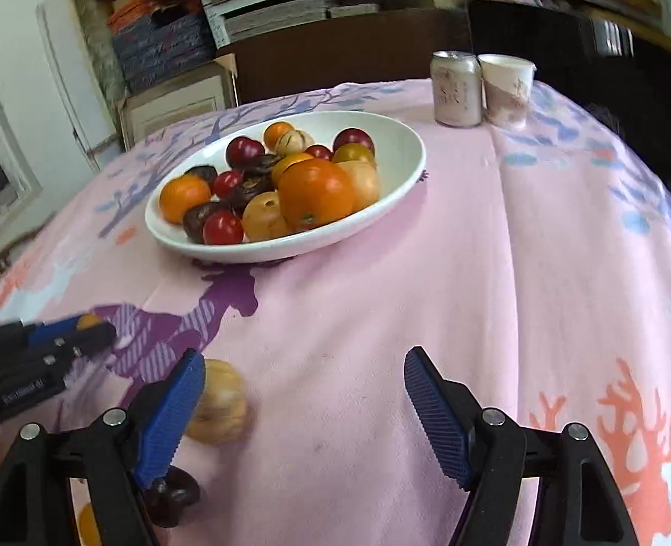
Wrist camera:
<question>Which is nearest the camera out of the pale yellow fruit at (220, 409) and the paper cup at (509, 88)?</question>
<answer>the pale yellow fruit</answer>
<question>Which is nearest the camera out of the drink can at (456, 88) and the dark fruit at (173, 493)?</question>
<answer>the dark fruit</answer>
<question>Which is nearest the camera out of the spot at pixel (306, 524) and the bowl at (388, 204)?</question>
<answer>the spot at pixel (306, 524)</answer>
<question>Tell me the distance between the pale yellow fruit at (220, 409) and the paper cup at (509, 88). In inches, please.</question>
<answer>about 15.8 in</answer>
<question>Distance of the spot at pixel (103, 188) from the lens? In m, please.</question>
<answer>about 0.427 m</answer>
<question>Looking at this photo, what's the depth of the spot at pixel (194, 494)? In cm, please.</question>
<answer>about 10.8 cm</answer>
